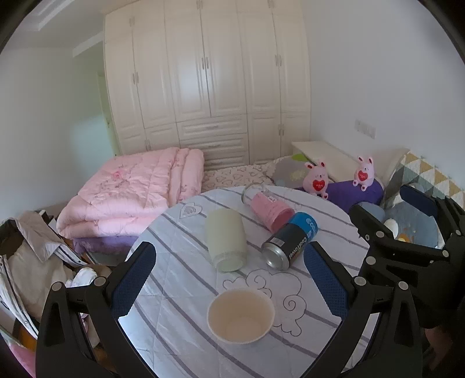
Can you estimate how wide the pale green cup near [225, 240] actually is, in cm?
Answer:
7.2 centimetres
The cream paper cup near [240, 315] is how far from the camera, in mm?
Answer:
213 millimetres
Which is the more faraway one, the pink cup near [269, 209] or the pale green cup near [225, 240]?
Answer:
the pink cup
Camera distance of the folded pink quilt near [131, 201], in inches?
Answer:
32.3 inches
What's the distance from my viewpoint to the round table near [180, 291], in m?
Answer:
0.269 metres
